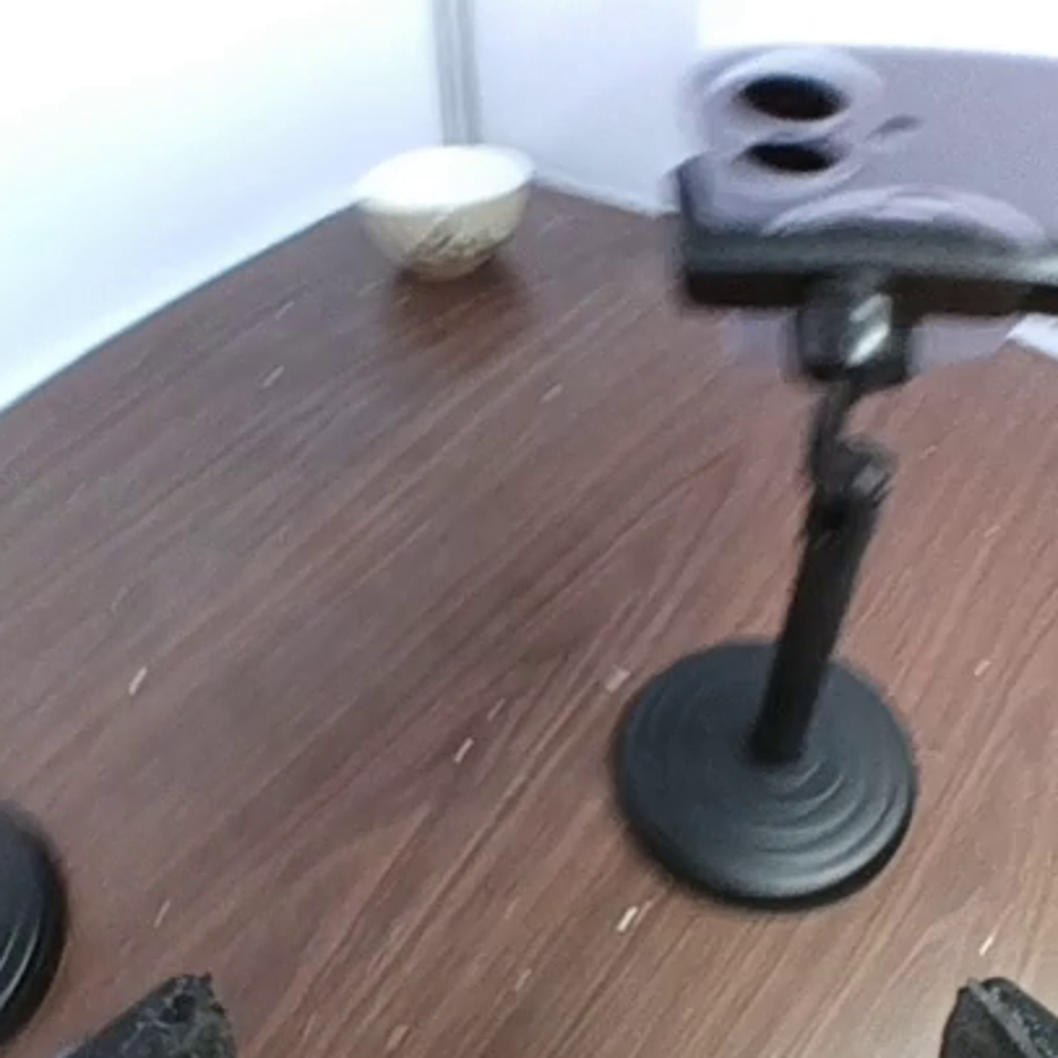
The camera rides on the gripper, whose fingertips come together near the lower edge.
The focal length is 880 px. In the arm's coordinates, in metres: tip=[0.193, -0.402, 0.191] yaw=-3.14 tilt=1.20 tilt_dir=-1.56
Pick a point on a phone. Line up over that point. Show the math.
Phone: at (929, 105)
Going straight down, the gripper lands: below the picture
Error right in the picture ≈ 0.049 m
Error up in the picture ≈ 0.096 m
Picture right, in the arm's axes = (cos(yaw), sin(yaw)) = (cos(-3.14), sin(-3.14)) = (-1.000, -0.002)
Picture up, in the arm's axes = (-sin(yaw), cos(yaw)) = (0.002, -1.000)
Move = error right · picture right + error up · picture up = 0.049 · (-1.000, -0.002) + 0.096 · (0.002, -1.000) = (-0.049, -0.096) m
Target = tip + move = (0.193, -0.402) + (-0.049, -0.096) = (0.144, -0.498) m
Length of the move = √((-0.049)² + (-0.096)²) = 0.108 m
Lined up before the move (within 0.02 m)? 0.108 ≥ 0.02, so no
